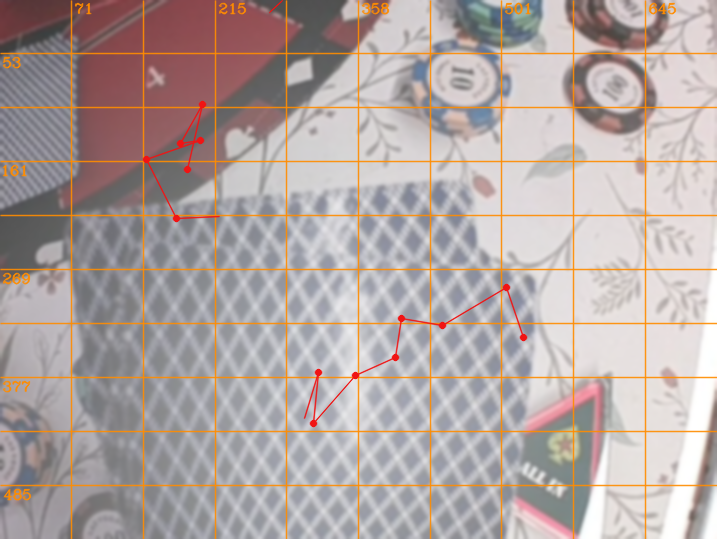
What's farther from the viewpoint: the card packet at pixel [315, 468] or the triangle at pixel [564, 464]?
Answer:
The triangle, it's more distant.
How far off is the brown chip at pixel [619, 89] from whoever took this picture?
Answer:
Maybe 0.224 metres.
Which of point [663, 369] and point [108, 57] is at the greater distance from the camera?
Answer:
Point [108, 57] is further.
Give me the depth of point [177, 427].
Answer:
I'd say 0.063 metres.
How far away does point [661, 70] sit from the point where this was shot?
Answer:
Maybe 0.233 metres.
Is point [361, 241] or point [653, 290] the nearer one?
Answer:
Point [361, 241] is closer.
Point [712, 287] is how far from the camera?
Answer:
About 0.210 metres from the camera.
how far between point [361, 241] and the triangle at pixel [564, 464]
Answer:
Around 0.153 metres, point to point.
